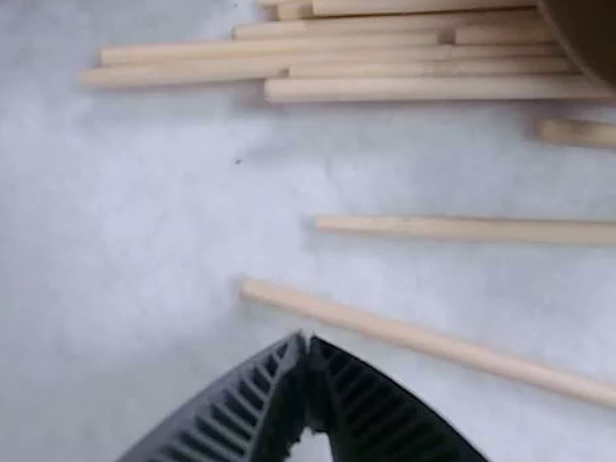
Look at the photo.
In this photo, of the single chopstick near 499,361 and the point at 28,258, the more distant one is the point at 28,258.
The z-distance from the camera to the point at 472,272 is 14 centimeters.
The image puts the point at 296,133 at a depth of 15 centimeters.
The point at 612,137 has a depth from the camera of 14 centimeters.
